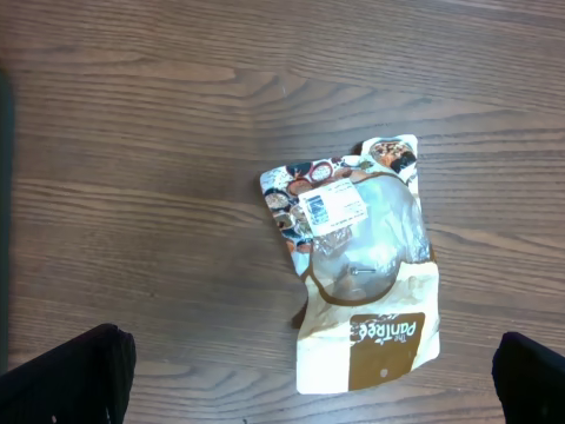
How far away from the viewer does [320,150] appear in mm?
361

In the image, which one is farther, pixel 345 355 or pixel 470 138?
pixel 470 138

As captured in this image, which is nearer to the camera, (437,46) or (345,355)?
(345,355)

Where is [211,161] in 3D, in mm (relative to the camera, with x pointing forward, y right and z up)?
(365, -66, 47)

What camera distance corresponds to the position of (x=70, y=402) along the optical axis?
80 mm

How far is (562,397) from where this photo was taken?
6.7 centimetres

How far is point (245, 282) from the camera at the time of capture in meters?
0.371

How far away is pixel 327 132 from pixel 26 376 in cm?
32.1

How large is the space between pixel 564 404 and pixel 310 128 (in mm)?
317

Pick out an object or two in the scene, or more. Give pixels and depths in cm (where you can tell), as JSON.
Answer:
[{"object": "brown-and-clear snack pouch", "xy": [359, 283]}, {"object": "wooden table", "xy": [545, 141], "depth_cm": 35.4}]

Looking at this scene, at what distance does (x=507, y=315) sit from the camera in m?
0.365

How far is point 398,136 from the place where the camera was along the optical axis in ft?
1.178

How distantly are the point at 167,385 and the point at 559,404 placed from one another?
1.232 feet

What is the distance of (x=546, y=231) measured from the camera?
35.9cm

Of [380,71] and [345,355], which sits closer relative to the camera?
[345,355]

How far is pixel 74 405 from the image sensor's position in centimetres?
8.2

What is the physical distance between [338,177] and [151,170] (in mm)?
176

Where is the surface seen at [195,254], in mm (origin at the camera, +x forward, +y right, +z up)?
(371, -81, -41)
